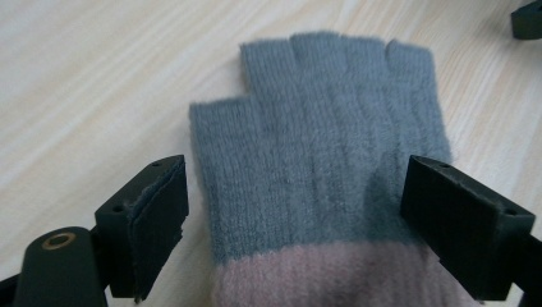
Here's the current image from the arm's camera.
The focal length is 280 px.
1. So how far away from us is the spot at pixel (209, 267) in this picture?
4.3 inches.
2. The spot at pixel (322, 191) and the spot at pixel (536, 210): which of them is farther from the lens?
The spot at pixel (536, 210).
3. is the spot at pixel (336, 35) closer than 4 inches to the camera
(yes/no)
No.
4. Camera distance of the spot at pixel (45, 101)?
5.2 inches.
